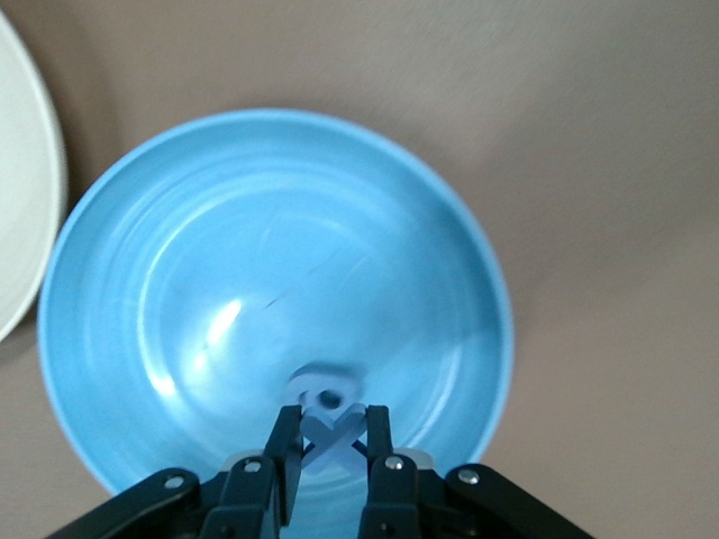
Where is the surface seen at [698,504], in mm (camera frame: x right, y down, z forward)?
(172, 120, 221)

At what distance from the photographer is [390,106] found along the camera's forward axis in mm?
189

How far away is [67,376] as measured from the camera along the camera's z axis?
0.632 ft

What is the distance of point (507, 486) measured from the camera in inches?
4.11

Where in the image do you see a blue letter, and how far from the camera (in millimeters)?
[324,394], 204 millimeters

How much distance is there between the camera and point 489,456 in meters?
0.218

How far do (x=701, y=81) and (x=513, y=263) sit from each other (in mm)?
110

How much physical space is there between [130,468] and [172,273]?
96 mm

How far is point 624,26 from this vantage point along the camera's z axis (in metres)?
0.182

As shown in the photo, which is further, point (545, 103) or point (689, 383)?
point (689, 383)

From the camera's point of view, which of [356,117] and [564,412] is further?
[564,412]

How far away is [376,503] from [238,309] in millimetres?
129

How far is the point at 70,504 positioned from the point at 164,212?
16.8cm

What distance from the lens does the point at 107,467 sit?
200mm

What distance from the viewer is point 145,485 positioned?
4.22 inches

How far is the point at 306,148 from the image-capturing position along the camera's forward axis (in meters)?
0.178

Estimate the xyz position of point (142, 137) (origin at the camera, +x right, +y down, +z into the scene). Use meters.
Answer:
(-0.098, -0.060, 0.193)
